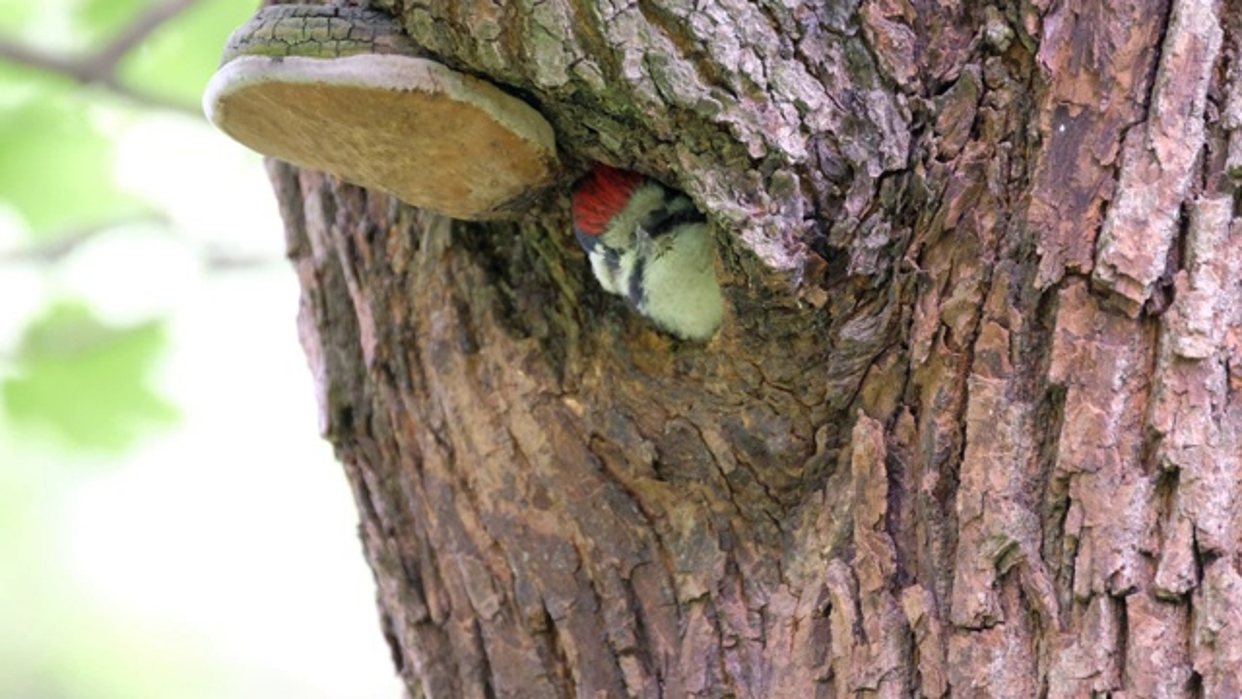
The mushroom cap lies at roughly 521 millimetres from the camera.
Of the spot at pixel (662, 348) and the spot at pixel (1227, 379), the one in front from the camera's view is the spot at pixel (1227, 379).
From the mushroom cap at (391, 129) to the spot at pixel (587, 90) it is 55 millimetres.
distance from the spot at pixel (662, 348) to the spot at pixel (418, 266) is roughly 82 millimetres
Of the spot at pixel (587, 90) and the spot at pixel (418, 266), the one sitting further away is the spot at pixel (418, 266).
